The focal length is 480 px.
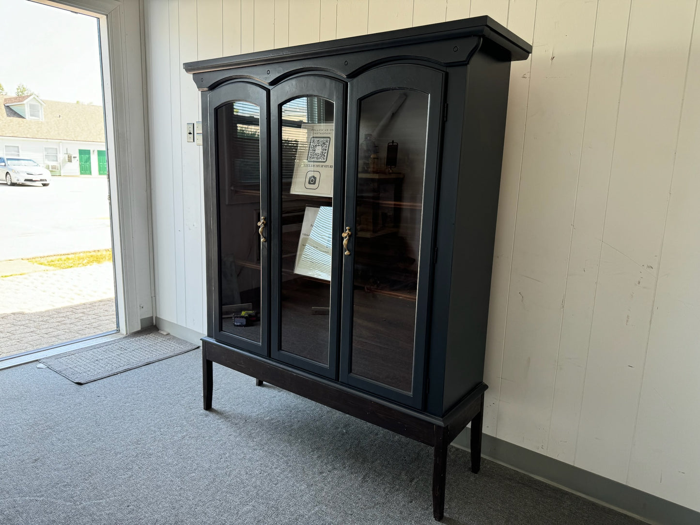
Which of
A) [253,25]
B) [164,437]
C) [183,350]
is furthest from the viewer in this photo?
[183,350]

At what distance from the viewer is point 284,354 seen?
6.66ft

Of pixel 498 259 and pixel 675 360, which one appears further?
pixel 498 259

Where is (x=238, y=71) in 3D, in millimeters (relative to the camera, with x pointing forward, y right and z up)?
(1983, -464, 794)

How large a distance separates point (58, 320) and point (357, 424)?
2735 mm

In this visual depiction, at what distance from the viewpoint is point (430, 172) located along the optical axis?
1.52m

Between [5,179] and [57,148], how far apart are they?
50 cm

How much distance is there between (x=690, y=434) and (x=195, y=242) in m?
2.72

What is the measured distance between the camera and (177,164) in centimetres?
313

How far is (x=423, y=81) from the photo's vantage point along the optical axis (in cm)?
149

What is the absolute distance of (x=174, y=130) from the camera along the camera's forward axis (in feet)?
10.2

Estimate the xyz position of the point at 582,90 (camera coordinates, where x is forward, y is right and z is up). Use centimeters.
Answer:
(165, 80, 60)

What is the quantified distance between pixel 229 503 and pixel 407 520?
644mm

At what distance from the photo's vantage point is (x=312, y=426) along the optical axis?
88.7 inches

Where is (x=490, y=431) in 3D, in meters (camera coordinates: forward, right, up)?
(2.04, 0.60, -0.72)

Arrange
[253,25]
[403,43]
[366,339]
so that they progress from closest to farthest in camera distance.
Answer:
[403,43], [366,339], [253,25]

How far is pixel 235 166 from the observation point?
82.7 inches

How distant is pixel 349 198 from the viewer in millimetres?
1710

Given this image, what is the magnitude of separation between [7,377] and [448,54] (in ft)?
9.32

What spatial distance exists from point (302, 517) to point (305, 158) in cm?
132

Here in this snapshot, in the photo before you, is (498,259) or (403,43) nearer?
(403,43)

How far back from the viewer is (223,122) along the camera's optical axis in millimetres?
2111

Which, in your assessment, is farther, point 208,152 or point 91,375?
point 91,375
